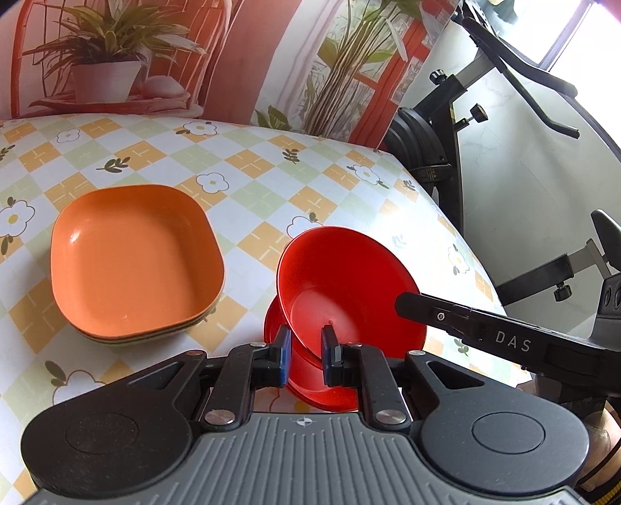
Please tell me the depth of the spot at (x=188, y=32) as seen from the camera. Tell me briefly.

13.6 in.

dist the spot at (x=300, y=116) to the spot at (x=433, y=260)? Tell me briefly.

Somewhere around 16.9 in.

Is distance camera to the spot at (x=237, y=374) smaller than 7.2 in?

yes

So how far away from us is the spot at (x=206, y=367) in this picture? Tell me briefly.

Roughly 3.5 in from the viewpoint.

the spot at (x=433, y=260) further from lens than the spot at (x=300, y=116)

no

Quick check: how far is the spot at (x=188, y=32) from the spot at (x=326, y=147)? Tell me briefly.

They're about 13.0 in apart.

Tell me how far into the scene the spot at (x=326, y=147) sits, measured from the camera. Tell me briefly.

That's 19.8 in.

